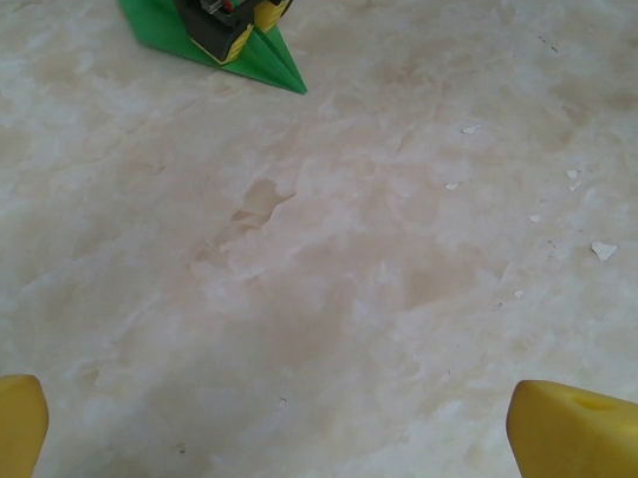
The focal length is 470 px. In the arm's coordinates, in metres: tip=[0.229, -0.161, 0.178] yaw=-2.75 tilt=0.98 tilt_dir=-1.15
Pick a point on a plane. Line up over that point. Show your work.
Plane: at (156, 23)
Where the gripper would land: (285, 462)
Offset right in the picture ~ -0.105 m
Offset up in the picture ~ 0.325 m
Picture right, in the arm's axes = (cos(yaw), sin(yaw)) = (cos(-2.75), sin(-2.75)) = (-0.924, -0.382)
Picture up, in the arm's axes = (-sin(yaw), cos(yaw)) = (0.382, -0.924)
Move = offset right * picture right + offset up * picture up = -0.105 * (-0.924, -0.382) + 0.325 * (0.382, -0.924) = (0.221, -0.260) m
Target = tip + move = (0.229, -0.161) + (0.221, -0.260) = (0.450, -0.421) m
Length of the move = sqrt(0.221**2 + (-0.260)**2) = 0.341 m
Lined up already (within 0.02 m)? 0.341 >= 0.02, so no
